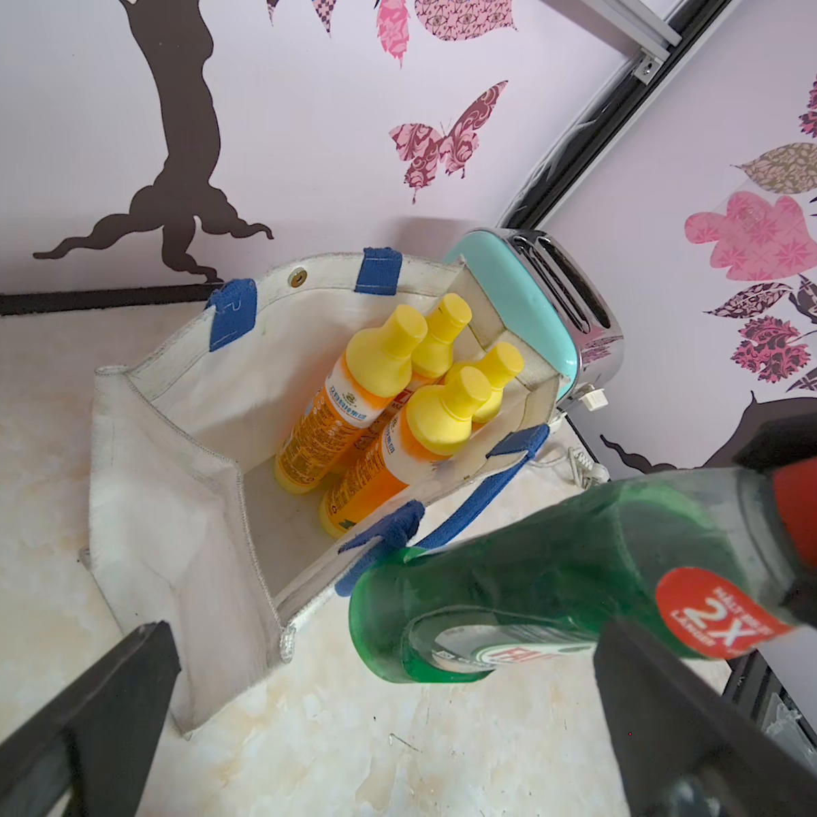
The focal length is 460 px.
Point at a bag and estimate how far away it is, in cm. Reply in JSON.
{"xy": [238, 602], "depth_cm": 21.4}
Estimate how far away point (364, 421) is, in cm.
37.0
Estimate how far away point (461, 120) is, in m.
0.627
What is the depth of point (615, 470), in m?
0.846
